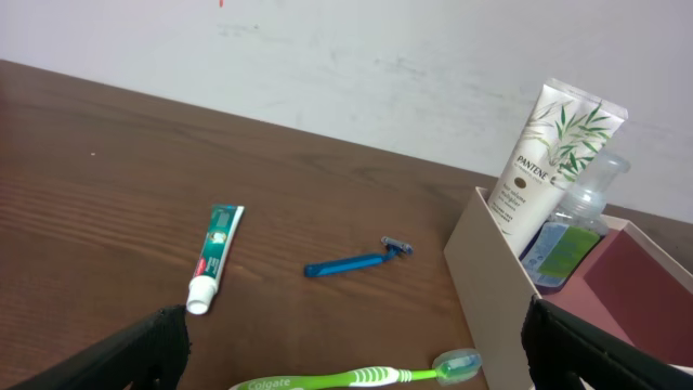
Q1. Would swinging the camera left bring the toothpaste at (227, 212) closer to the middle of the image?
A1. Yes

Q2. If someone looks at a mirrored copy of this photo, which side, right or left, should they search for the toothpaste?
A2. Right

